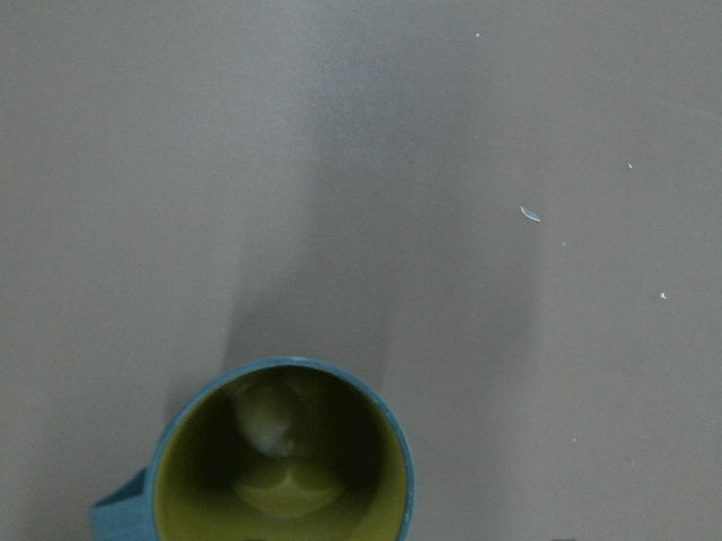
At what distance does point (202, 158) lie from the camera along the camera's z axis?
27.7 cm

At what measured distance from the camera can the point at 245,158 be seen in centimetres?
27.9

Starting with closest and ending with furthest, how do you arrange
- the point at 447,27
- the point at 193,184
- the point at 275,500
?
the point at 275,500 < the point at 193,184 < the point at 447,27

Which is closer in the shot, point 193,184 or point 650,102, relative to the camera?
point 193,184

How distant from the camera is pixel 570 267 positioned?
29.1 centimetres

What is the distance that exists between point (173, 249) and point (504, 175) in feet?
0.605

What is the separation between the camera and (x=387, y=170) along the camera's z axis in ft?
0.942

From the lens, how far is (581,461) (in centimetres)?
27.5

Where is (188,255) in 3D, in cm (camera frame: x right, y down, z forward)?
(-8.9, -0.7, 26.9)

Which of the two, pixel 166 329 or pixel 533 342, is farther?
pixel 533 342

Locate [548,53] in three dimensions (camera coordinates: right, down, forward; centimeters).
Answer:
(11.0, -12.8, 30.9)

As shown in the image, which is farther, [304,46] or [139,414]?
[304,46]

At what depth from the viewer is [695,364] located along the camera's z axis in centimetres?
29.1

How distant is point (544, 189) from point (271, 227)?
15.4cm

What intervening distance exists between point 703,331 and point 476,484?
156 mm

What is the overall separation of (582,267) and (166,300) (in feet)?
0.736

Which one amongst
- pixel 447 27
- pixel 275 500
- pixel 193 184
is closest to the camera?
pixel 275 500

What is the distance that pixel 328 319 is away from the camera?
0.891 ft

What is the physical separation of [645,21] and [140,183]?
0.312 metres

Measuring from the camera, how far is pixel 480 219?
28.9 centimetres

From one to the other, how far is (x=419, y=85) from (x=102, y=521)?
25.5 cm

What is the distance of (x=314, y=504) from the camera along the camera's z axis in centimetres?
25.1

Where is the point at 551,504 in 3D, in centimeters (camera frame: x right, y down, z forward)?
(9.8, 12.2, 27.0)
